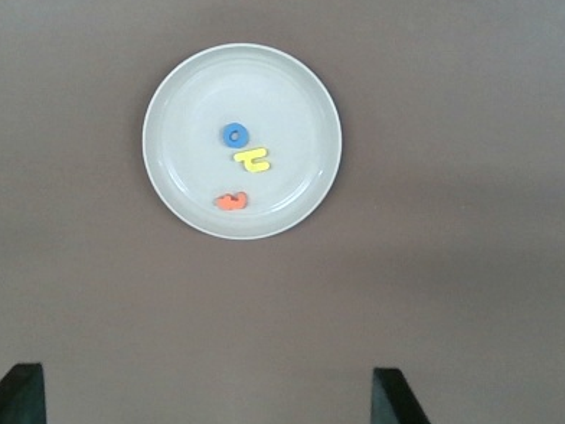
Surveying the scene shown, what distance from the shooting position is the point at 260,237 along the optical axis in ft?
2.00

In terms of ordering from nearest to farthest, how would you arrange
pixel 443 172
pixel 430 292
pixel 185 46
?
pixel 185 46, pixel 443 172, pixel 430 292

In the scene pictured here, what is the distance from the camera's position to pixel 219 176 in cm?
58.3

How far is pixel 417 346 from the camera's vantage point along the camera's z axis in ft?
2.14

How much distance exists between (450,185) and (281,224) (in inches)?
7.20

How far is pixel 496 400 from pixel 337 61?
17.08 inches

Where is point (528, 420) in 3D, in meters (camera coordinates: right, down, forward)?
(0.288, 0.244, 0.685)

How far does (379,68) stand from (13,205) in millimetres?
413

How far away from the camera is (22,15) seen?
1.735ft

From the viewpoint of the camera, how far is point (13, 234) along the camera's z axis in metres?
0.60

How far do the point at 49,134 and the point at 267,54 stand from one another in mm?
242

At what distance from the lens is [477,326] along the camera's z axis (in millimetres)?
648

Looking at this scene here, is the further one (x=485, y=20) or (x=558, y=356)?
(x=558, y=356)

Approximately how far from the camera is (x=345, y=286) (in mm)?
628

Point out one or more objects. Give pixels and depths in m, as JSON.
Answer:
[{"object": "beige plate", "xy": [180, 88], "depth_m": 0.547}]

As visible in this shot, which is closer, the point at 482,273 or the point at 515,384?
the point at 482,273

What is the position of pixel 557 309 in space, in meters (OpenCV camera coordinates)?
(0.305, 0.107, 0.646)

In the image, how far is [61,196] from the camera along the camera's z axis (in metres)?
0.59
